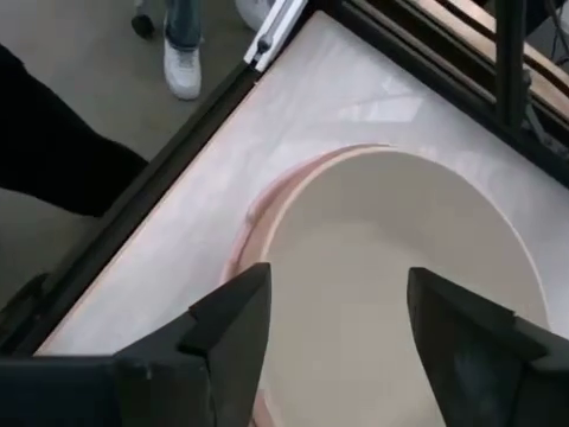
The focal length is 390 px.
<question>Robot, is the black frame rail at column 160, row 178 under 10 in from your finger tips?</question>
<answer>Yes</answer>
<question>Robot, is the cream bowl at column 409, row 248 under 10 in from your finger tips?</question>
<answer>Yes</answer>
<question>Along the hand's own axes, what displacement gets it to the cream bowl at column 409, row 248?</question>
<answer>Right by 2.2 in; down by 2.0 in; forward by 5.0 in</answer>
